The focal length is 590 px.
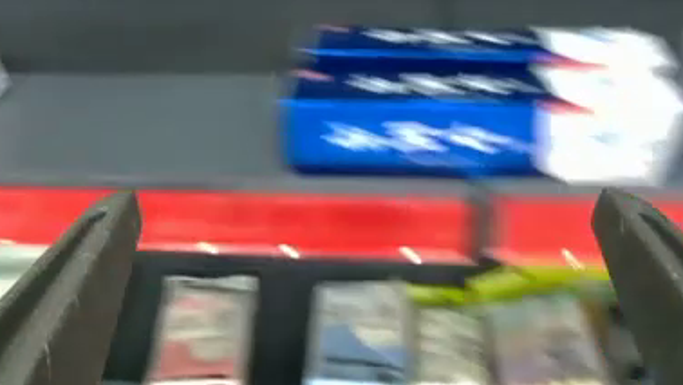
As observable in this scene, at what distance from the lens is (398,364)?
71.9cm

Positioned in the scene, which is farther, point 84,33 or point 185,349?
point 185,349

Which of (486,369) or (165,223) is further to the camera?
(486,369)

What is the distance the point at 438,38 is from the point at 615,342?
0.468m

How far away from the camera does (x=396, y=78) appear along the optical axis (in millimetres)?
371

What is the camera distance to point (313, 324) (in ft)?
2.607

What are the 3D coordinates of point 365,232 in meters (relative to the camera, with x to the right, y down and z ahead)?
(0.014, 0.025, 0.374)

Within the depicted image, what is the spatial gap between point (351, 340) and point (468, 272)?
19.3cm

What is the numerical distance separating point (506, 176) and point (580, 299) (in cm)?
45.2

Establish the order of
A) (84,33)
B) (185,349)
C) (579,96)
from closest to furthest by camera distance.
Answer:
(579,96) < (84,33) < (185,349)

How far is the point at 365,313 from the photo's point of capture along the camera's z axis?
0.768 metres

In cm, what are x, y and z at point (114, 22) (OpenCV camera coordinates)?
(-22.5, -16.7, 58.8)

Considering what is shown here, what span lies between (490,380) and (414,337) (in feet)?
0.345

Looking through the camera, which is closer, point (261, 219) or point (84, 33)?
point (261, 219)

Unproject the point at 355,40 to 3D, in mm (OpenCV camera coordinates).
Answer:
(8, -102, 410)

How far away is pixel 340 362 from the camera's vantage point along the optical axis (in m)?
0.717

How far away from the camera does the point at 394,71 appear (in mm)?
381

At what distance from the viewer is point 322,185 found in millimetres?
372

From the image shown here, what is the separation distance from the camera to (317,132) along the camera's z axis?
360 mm

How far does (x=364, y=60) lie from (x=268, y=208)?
0.116 metres

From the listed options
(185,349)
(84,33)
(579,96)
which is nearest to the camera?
(579,96)

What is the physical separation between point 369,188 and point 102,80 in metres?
0.263

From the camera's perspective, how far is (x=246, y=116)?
0.442 metres
